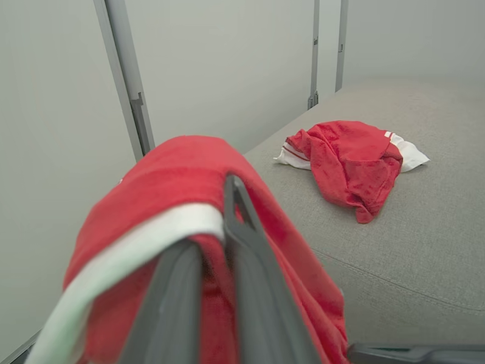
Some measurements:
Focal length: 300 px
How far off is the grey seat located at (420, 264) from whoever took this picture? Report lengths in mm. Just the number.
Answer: 381
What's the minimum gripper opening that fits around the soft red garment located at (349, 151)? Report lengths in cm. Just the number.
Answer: 13.4
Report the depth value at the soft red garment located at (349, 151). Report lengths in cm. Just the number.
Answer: 48.9
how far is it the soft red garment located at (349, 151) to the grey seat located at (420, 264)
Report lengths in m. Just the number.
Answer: 0.195
